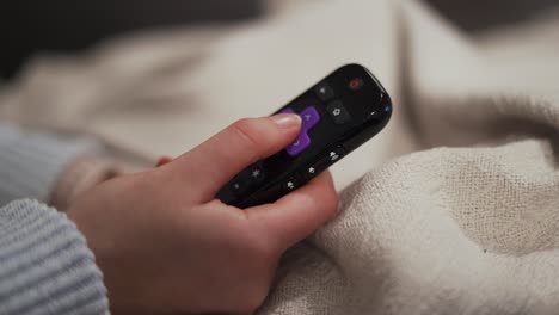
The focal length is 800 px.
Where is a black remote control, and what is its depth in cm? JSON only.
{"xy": [318, 136], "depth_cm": 37.1}
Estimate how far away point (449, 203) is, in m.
0.37
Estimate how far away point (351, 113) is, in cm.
37.2
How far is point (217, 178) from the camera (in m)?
0.36
